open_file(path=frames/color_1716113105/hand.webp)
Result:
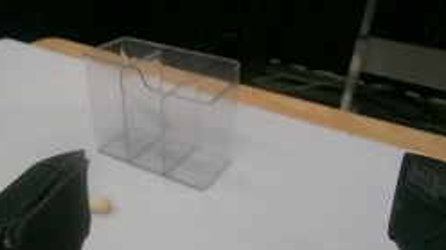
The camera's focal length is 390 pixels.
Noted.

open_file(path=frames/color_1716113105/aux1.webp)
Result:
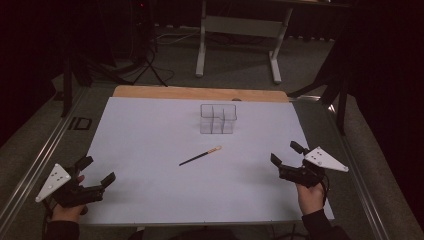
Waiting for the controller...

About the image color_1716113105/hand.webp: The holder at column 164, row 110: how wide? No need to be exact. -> around 134 mm
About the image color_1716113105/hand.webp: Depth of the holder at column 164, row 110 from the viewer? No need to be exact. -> around 324 mm
